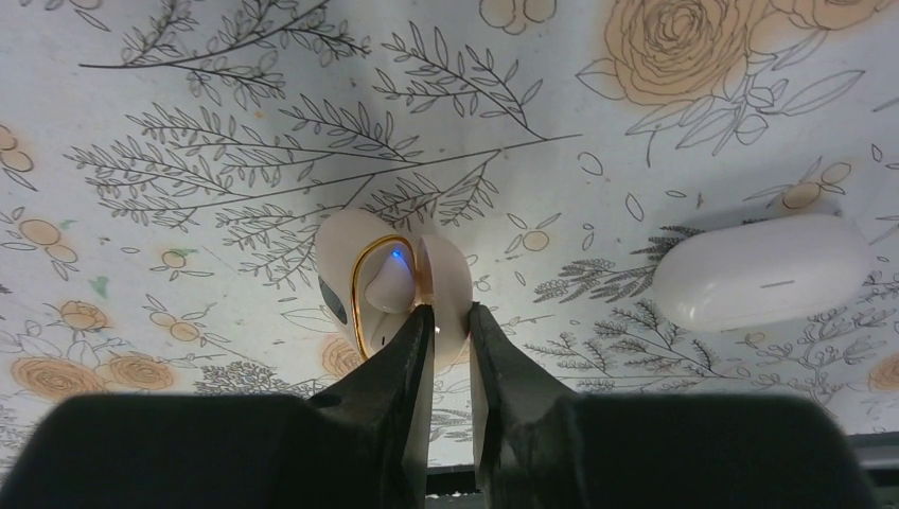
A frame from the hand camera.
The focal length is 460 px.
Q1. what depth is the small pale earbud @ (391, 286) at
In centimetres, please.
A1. About 13.5 cm

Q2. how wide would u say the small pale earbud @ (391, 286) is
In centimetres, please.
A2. About 1.3 cm

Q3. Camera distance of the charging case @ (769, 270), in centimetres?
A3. About 14.5 cm

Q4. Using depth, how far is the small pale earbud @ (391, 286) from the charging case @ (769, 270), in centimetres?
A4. About 11.9 cm

